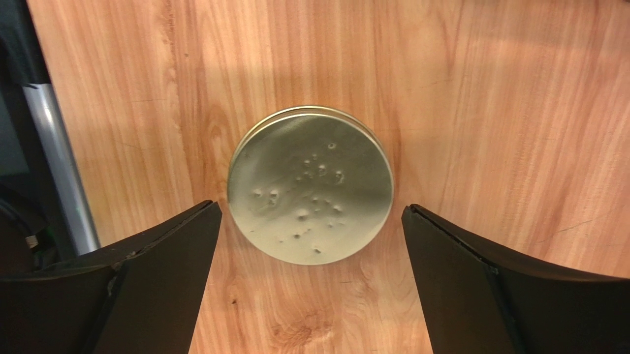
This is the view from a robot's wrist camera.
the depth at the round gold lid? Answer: Approximately 15.6 centimetres
